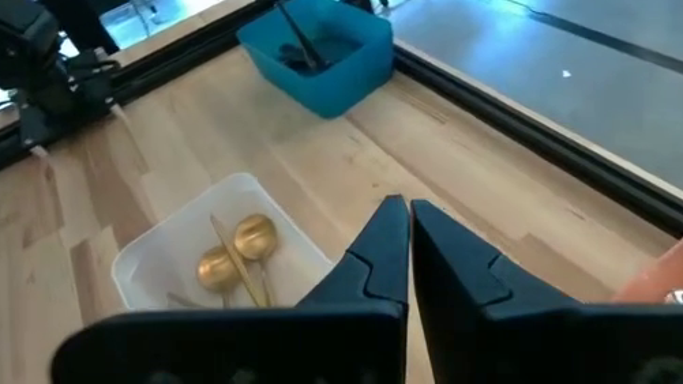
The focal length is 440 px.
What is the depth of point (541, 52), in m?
1.920
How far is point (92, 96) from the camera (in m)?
0.604
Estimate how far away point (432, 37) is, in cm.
218.0
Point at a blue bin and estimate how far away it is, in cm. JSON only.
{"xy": [349, 36], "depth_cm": 58.9}
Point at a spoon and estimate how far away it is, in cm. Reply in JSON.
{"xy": [217, 270], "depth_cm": 37.1}
